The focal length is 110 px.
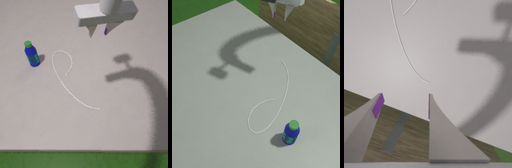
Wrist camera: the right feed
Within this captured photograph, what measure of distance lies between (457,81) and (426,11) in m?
0.23

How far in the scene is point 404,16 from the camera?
0.33 m

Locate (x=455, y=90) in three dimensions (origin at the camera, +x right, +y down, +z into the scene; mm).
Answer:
(95, 24, 386)

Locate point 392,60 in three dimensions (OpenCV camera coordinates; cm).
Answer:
(-11.5, -7.8, 37.3)

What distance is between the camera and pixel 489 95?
1.241 ft

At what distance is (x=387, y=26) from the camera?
34.1 cm

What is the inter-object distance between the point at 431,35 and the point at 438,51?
53mm

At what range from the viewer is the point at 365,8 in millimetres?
332

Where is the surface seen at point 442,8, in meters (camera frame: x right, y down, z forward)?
(0.041, -0.209, 0.312)

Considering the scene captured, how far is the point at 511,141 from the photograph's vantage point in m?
0.43

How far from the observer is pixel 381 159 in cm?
45.3

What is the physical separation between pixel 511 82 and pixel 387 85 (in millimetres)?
419

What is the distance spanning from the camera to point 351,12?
339 mm

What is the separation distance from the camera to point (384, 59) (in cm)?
37.5

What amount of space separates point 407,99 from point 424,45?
197 millimetres

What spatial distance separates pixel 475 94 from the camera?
0.38m

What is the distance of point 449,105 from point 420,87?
12.1 cm
